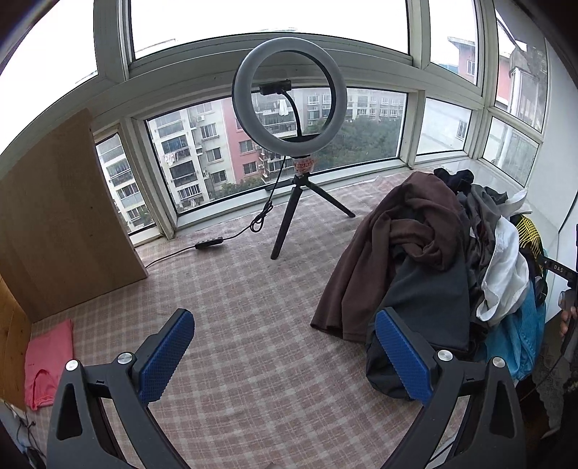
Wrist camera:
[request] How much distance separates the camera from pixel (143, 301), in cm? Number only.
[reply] 39.8
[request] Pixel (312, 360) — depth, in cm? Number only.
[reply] 31.0
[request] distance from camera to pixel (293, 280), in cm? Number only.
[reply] 42.4
